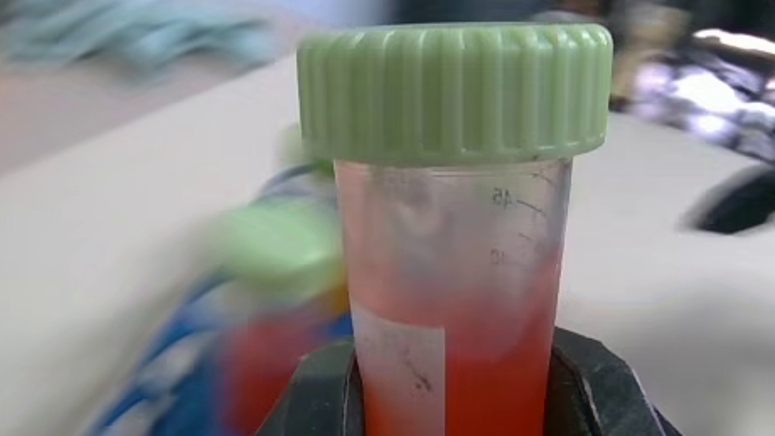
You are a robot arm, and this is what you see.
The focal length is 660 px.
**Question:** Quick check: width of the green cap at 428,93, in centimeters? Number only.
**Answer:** 1.3

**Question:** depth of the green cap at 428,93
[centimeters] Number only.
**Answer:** 6.4

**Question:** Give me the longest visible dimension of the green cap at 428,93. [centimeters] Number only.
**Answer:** 3.3

